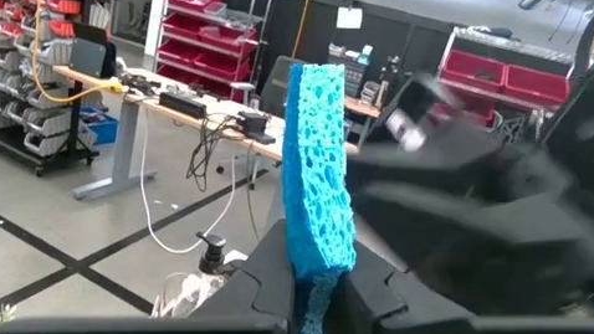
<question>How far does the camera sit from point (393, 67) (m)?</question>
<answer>~4.737 m.</answer>
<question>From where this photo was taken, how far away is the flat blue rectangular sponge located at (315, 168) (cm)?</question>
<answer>~8.6 cm.</answer>
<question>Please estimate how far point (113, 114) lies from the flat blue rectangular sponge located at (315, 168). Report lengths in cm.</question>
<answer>~396.9 cm.</answer>
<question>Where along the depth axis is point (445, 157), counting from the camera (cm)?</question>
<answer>~17.1 cm.</answer>
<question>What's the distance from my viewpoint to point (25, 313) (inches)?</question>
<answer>~61.1 in.</answer>
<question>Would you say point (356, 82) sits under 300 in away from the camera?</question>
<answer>Yes.</answer>
